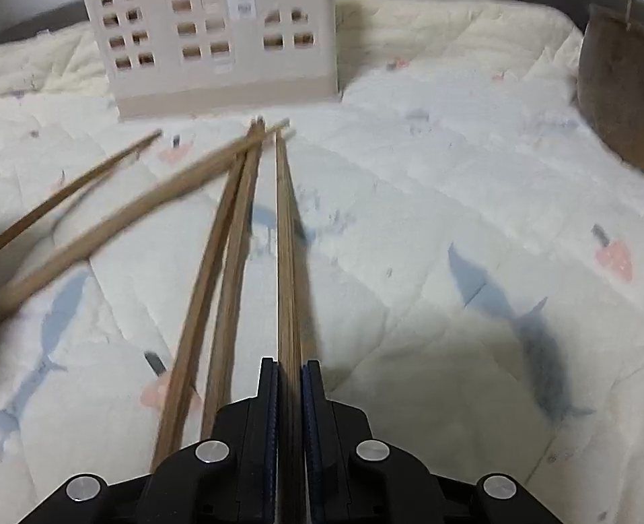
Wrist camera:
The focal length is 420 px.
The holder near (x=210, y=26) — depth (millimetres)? I'd estimate 256 mm.
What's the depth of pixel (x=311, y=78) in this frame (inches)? That's 11.5 in.
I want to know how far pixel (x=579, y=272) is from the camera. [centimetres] I'd say 17.1 cm.
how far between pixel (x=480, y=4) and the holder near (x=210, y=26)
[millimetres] That's roughly 277 mm.
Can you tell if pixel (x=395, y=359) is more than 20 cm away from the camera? no
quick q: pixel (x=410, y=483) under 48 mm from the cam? no
